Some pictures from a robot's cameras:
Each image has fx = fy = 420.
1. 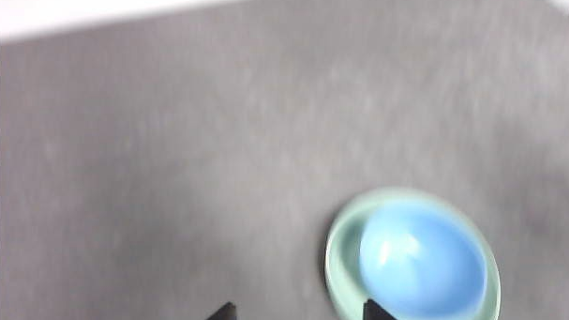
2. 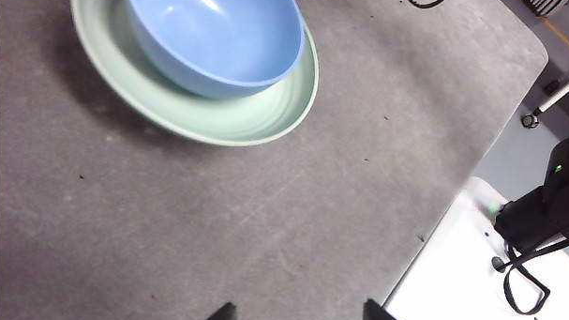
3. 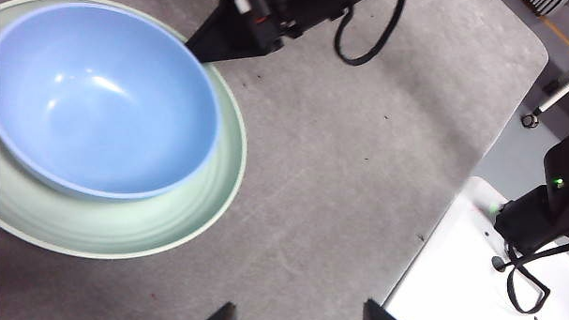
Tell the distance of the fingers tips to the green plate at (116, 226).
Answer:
8.9 inches
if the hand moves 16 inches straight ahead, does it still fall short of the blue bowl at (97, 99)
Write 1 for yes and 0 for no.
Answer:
0
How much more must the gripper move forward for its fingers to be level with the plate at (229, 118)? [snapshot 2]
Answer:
12.4 inches
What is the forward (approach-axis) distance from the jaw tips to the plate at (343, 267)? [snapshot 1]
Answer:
12.7 inches
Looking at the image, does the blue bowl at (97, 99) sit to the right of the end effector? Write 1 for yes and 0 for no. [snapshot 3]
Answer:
0
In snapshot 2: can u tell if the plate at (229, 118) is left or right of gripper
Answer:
Left
